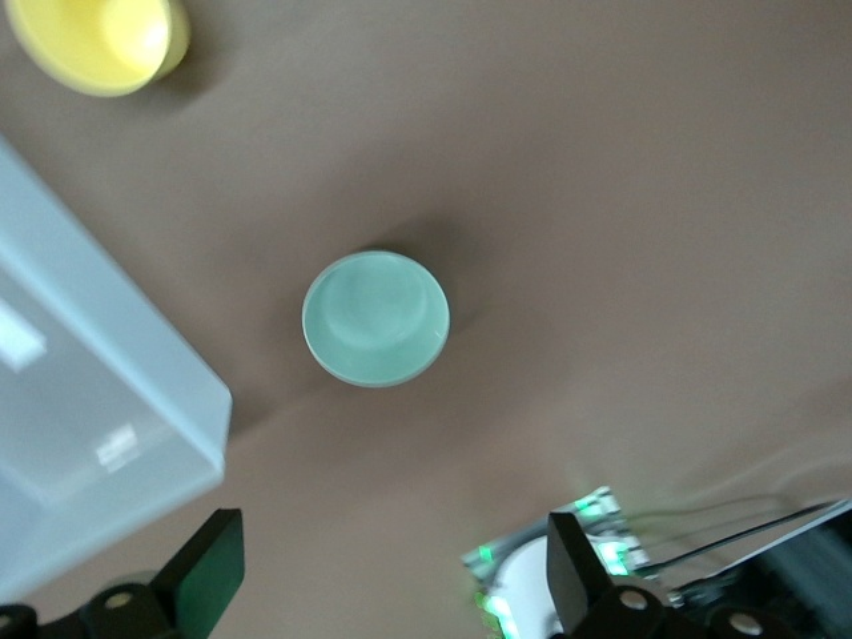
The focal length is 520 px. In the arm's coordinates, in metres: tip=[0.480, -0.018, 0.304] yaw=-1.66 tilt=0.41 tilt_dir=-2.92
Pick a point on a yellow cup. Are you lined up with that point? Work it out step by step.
Yellow cup: pixel (95, 44)
Spot straight below the gripper: (366, 232)
Offset right in the image: about -0.165 m
Offset up in the image: about 0.145 m
Image right, in the arm's axes = (cos(yaw), sin(yaw)) = (cos(-1.66), sin(-1.66)) = (-0.089, -0.996)
Image up, in the arm's axes = (-sin(yaw), cos(yaw)) = (0.996, -0.089)
Move = offset right * image right + offset up * image up = -0.165 * (-0.089, -0.996) + 0.145 * (0.996, -0.089) = (0.159, 0.151) m
Goal = tip + move = (0.480, -0.018) + (0.159, 0.151) = (0.639, 0.133) m
Length of the move = sqrt(0.159^2 + 0.151^2) = 0.219 m
Lined up (within 0.02 m)? 0.219 >= 0.02, so no
